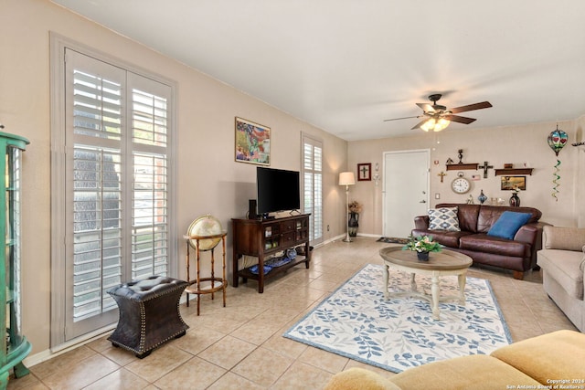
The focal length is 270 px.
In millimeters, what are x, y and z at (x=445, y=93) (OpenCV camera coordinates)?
(2069, -1371, 3650)

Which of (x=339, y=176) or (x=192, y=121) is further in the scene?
(x=339, y=176)

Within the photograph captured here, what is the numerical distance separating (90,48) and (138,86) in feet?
1.36

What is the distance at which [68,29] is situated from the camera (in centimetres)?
204

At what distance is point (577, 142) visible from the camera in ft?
15.8

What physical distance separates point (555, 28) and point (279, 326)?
3401 millimetres

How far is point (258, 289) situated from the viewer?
335 centimetres

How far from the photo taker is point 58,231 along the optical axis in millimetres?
1979

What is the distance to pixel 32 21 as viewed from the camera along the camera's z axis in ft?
6.13

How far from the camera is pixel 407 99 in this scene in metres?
3.88

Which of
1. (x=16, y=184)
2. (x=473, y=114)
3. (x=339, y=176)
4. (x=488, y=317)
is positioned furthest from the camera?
(x=339, y=176)

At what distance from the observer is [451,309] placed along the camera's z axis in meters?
2.77

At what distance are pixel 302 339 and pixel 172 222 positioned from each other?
167 cm

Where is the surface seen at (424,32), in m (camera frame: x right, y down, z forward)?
(1.11, -1.37, 2.28)

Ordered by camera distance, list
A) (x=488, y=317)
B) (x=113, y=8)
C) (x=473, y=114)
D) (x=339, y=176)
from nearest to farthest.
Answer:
1. (x=113, y=8)
2. (x=488, y=317)
3. (x=473, y=114)
4. (x=339, y=176)

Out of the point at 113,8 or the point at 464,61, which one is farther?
the point at 464,61

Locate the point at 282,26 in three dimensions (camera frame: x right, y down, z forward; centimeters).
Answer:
(-8, -138, 221)

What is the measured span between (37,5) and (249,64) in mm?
1661

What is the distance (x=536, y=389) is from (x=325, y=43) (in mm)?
2625

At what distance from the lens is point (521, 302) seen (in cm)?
293

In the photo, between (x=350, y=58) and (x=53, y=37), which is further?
(x=350, y=58)

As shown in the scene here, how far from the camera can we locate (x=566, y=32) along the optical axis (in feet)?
7.33

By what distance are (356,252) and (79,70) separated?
4.80m
